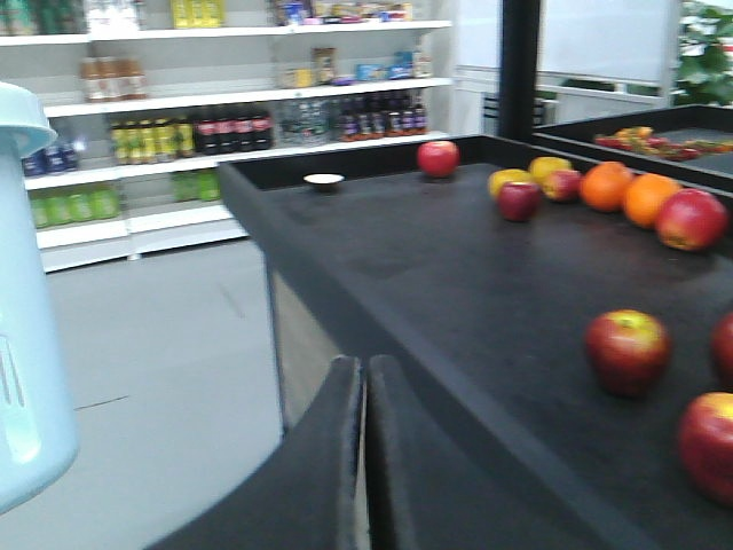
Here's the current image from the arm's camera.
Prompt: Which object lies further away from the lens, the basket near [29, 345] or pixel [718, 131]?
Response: pixel [718, 131]

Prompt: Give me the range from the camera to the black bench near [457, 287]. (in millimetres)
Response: 822 mm

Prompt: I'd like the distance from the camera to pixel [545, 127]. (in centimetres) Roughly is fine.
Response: 160 cm

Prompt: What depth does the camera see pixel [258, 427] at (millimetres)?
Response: 1612 mm

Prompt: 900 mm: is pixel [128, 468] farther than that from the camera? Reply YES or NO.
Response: YES

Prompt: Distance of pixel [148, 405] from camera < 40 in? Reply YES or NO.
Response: NO

